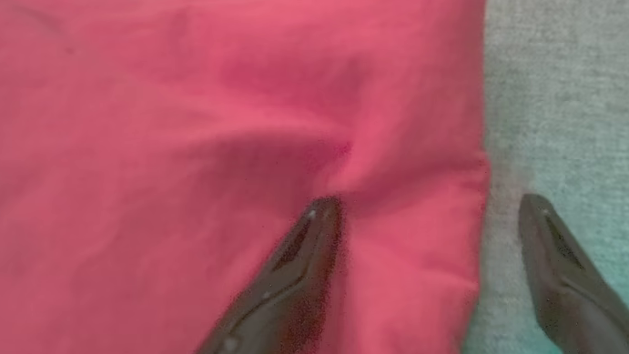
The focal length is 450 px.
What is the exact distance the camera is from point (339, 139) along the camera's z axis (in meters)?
0.10

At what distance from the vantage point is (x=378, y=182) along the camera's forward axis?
3.86 inches

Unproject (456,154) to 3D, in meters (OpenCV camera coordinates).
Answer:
(0.031, -0.005, 0.095)

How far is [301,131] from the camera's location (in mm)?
106

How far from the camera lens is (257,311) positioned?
0.262ft

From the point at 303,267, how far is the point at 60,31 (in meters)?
0.11

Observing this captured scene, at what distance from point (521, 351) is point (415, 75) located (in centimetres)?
6.1

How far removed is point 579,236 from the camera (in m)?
0.09

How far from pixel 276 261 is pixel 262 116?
3.6 cm

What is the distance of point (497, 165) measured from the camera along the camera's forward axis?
0.10m

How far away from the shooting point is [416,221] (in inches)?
3.73

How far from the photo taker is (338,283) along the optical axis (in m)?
0.10

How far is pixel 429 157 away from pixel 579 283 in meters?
0.04

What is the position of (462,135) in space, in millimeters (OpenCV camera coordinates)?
(32, -9, 95)

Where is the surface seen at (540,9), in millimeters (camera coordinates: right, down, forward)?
(57, -44, 106)

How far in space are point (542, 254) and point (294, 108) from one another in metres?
0.07

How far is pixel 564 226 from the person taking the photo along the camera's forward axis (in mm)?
84

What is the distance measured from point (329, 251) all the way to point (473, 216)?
32mm
